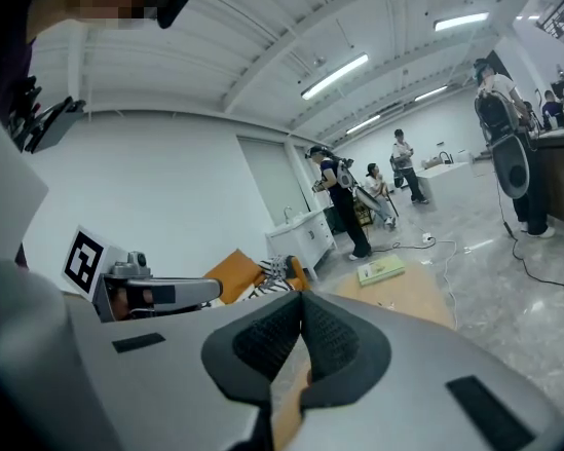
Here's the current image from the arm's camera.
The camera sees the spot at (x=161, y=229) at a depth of 1.33m.
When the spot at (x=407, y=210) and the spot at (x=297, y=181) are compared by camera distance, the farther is the spot at (x=297, y=181).
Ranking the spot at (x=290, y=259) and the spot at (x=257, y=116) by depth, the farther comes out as the spot at (x=257, y=116).
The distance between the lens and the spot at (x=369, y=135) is 4.12m.
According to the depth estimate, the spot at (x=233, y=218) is 1.95m from the camera.
